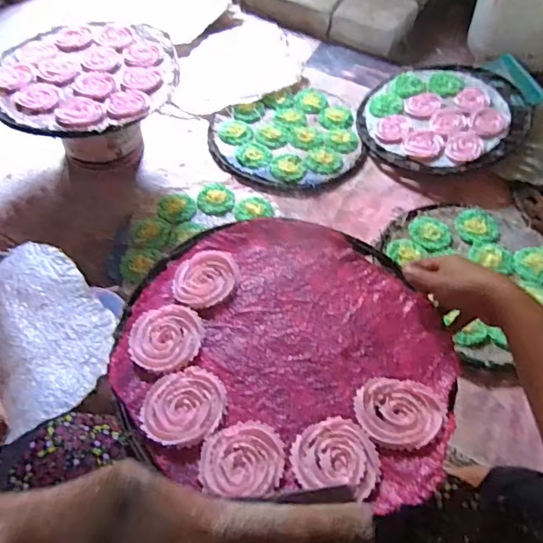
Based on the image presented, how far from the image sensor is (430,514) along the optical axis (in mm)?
557

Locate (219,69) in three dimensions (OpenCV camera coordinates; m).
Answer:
(-0.144, -0.557, 1.357)

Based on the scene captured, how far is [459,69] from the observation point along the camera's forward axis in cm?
126.4

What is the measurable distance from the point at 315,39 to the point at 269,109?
392 mm

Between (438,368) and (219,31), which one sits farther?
(219,31)

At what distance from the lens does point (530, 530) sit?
1.695ft

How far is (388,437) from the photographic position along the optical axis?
47.2 cm

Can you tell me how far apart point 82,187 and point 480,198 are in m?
0.86

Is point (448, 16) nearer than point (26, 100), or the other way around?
point (26, 100)

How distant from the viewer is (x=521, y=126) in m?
1.11

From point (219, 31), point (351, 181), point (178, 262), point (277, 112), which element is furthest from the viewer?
point (219, 31)

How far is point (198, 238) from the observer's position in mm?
637

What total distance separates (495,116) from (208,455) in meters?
1.00

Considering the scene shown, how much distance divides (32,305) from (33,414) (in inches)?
7.22

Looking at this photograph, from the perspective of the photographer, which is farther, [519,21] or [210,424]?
[519,21]

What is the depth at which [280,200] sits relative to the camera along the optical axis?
104.6cm

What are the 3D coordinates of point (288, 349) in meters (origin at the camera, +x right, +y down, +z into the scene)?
(0.019, 0.088, 0.540)

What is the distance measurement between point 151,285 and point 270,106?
77.8cm

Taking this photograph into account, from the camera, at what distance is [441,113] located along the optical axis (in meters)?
1.14

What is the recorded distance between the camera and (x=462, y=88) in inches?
46.66

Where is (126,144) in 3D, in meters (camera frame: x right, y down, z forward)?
(-0.320, -0.281, 1.072)

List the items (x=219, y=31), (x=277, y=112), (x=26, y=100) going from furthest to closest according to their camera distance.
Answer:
1. (x=219, y=31)
2. (x=277, y=112)
3. (x=26, y=100)

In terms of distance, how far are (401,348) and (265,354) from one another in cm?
15.3
